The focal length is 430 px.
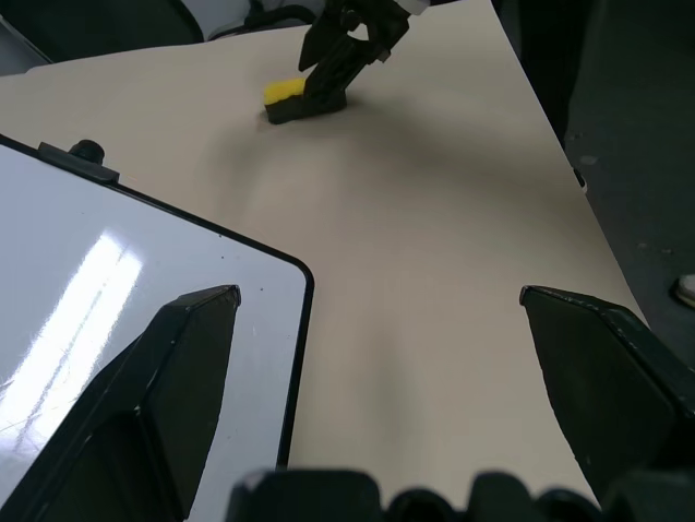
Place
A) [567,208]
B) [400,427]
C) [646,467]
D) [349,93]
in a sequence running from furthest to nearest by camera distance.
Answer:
[349,93]
[567,208]
[400,427]
[646,467]

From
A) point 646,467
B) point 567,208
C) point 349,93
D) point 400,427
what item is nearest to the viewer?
point 646,467

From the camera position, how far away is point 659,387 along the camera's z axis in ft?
0.200

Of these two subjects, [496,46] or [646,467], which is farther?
[496,46]

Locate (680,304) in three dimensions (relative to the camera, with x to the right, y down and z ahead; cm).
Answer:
(70.6, 9.2, 90.5)

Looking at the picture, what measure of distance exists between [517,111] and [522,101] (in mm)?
16

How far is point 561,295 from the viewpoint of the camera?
0.088 m

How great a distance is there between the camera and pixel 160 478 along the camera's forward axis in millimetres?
63

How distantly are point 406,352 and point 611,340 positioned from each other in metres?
0.155

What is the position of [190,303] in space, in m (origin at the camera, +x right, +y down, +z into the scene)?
(-0.030, 0.008, 0.081)

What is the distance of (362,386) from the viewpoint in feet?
0.696

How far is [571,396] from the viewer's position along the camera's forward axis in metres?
0.081

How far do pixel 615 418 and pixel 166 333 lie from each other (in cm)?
7.4

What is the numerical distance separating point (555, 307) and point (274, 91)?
1.106 feet

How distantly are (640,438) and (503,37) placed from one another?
0.431m

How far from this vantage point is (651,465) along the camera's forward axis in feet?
0.203

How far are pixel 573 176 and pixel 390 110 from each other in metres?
0.150

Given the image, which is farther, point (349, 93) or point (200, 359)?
point (349, 93)

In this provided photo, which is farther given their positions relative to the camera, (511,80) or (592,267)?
(511,80)

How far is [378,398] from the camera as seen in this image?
20.8cm

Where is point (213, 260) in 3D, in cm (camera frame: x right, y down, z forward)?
(-5.7, 0.0, 18.3)

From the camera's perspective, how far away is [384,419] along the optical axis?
20.0 cm

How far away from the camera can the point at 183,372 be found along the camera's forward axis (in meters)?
0.068
